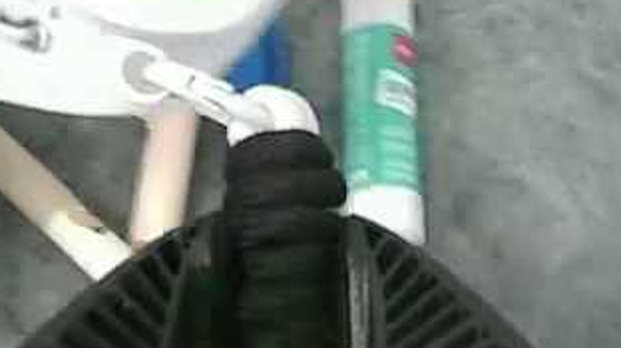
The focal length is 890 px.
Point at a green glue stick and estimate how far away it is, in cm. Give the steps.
Position in the image: (383, 98)
Endpoints: (344, 103), (417, 100)
Size in pixels = √((417 − 344)² + (103 − 100)²) = 73 px
Real size ≈ 2.0 cm
Depth = focal length × real size / size in pixels = 890 × 2.0 / 73 = 24.4 cm
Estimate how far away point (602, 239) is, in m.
0.24
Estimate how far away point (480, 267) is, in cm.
23.5
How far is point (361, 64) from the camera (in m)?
0.24
